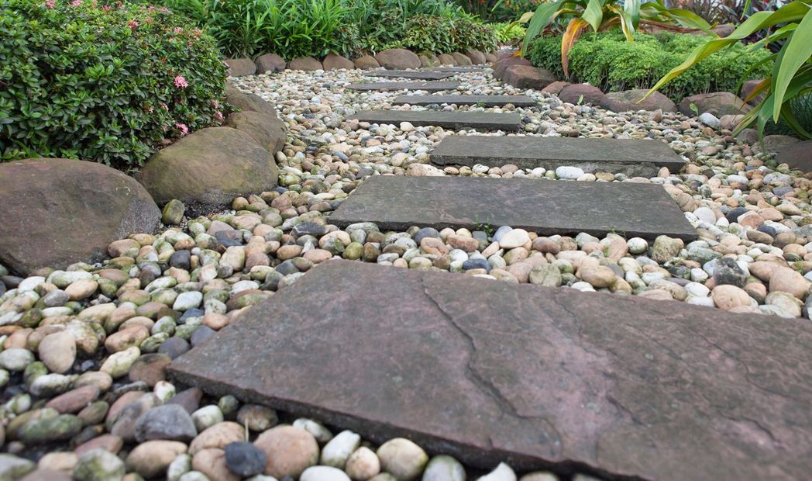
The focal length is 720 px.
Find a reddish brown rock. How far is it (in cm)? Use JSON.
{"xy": [528, 77], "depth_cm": 258.7}
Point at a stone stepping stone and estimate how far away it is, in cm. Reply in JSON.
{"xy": [514, 205], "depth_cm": 135.3}
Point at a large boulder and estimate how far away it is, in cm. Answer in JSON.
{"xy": [209, 169], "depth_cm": 140.9}
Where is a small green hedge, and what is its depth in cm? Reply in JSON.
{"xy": [649, 62], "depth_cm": 214.3}
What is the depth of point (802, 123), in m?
1.737
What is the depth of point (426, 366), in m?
0.908
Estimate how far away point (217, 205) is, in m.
1.400
